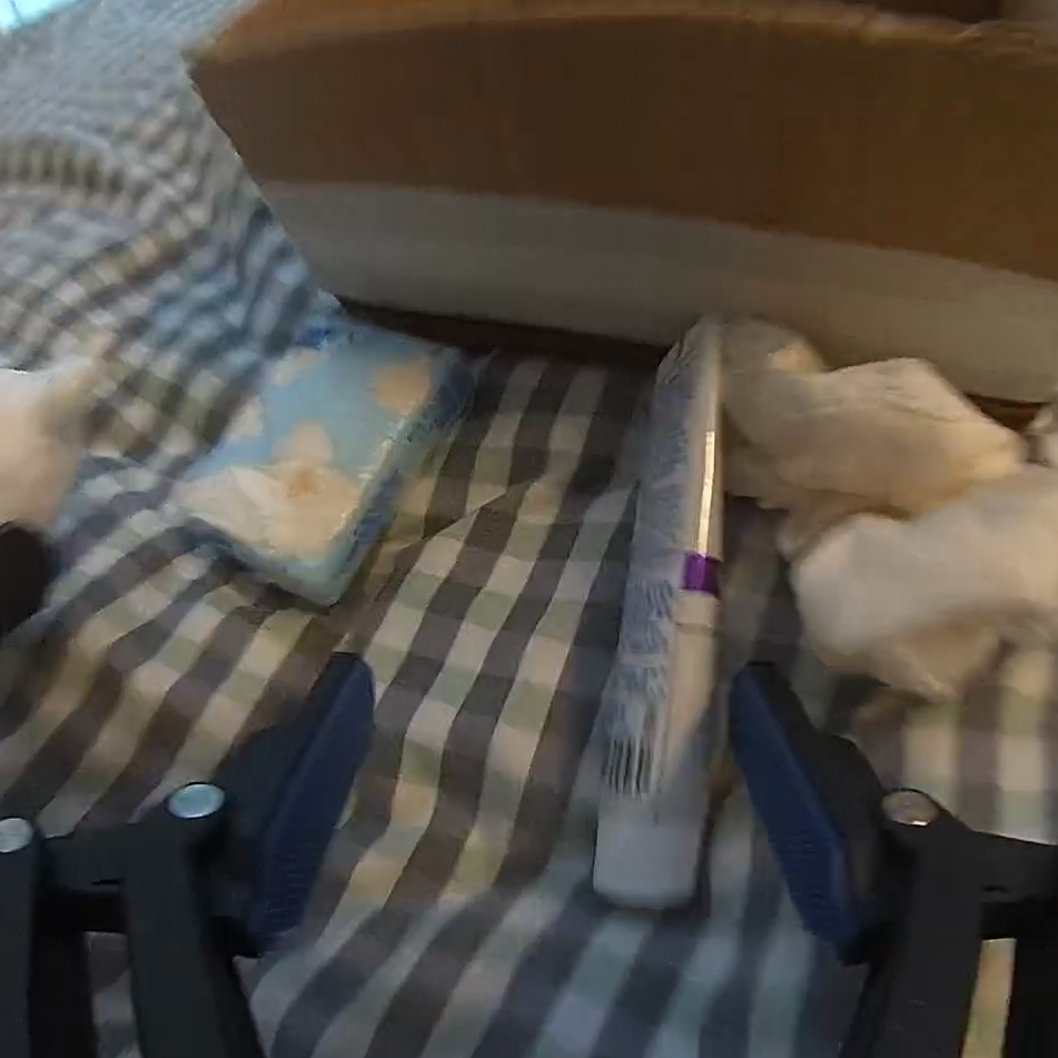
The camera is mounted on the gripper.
If the left half of the photo were blacked out, could you still see the part of the cardboard box at column 834, row 91? Answer in JSON.
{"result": "yes"}
Which way should I slide the crop box to centre the cardboard box at column 834, row 91, right or left? Answer in JSON.
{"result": "right"}
